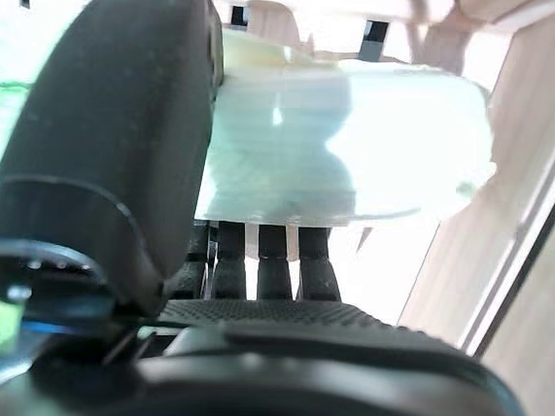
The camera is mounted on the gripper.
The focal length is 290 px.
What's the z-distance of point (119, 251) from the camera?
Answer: 2 in
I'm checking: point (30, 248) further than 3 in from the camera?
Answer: no
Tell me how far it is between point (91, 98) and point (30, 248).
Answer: 1 in
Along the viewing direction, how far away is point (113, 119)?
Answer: 2 in
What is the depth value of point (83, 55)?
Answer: 2 in
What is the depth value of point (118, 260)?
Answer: 2 in
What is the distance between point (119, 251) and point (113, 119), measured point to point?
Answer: 1 in
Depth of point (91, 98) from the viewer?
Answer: 2 in
